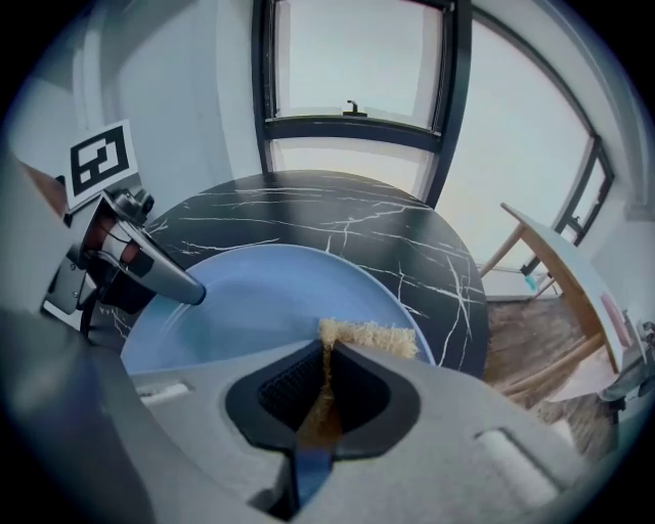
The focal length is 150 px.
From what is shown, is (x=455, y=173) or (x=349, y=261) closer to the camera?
(x=349, y=261)

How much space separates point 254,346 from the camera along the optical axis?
0.112 metres

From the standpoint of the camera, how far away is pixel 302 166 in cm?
77.2

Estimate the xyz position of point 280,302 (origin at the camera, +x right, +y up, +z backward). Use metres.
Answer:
(-0.046, -0.038, -0.140)

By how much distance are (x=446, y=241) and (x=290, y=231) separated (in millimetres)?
272

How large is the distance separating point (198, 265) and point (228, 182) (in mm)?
526

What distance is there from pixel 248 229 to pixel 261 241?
0.050 metres

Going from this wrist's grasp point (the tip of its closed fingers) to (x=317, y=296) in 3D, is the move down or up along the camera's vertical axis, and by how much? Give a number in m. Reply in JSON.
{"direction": "up", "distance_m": 0.021}

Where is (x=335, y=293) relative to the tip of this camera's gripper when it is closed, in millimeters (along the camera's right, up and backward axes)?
(12, 24, -38)

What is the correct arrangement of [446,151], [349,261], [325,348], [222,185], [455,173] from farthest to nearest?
[455,173]
[446,151]
[222,185]
[349,261]
[325,348]

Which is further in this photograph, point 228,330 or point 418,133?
point 418,133

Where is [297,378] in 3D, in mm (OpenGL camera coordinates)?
(-18, -63, -72)

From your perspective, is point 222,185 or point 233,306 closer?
point 233,306

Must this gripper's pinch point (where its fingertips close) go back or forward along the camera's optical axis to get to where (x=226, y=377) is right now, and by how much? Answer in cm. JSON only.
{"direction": "back", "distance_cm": 5.7}

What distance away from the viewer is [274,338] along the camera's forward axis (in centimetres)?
11.8

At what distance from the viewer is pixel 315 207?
0.302 meters

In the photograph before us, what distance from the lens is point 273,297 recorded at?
0.142 metres

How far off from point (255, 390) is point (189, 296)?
137 mm

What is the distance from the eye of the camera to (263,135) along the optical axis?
0.587m

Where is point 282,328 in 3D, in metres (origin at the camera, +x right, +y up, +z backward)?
(-0.041, -0.057, -0.125)

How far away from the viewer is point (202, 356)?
99mm

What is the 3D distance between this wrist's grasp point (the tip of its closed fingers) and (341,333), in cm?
1.6

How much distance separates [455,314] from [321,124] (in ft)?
2.799

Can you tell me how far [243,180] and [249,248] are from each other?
497 millimetres

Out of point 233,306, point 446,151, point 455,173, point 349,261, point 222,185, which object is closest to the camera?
point 233,306

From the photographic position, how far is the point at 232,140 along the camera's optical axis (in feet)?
1.431

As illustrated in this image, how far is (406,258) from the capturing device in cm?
20.0
